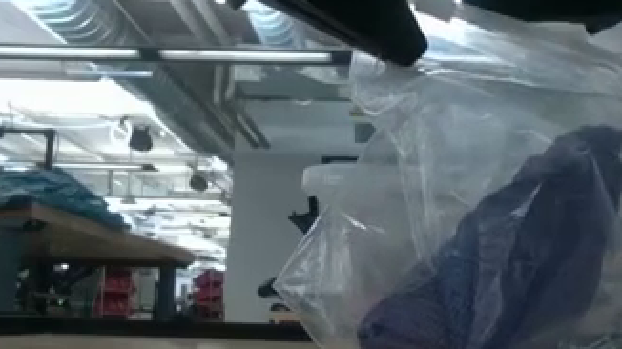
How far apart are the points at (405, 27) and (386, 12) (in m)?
0.009
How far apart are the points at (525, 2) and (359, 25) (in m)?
0.082
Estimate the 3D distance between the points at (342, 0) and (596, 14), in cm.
11.9
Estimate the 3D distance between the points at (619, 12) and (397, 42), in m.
0.109
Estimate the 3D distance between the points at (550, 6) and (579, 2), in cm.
1.3
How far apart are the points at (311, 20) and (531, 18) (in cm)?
9.7
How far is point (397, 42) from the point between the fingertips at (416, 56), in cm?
1.1
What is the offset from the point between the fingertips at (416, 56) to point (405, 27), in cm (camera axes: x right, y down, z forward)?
-0.4, -0.7, -0.9
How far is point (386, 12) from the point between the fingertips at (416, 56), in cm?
2.0
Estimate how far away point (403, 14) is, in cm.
21.9
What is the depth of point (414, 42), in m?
0.223
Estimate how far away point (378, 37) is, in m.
0.219
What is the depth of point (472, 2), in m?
0.254
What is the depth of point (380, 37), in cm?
21.9
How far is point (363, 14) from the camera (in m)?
0.215
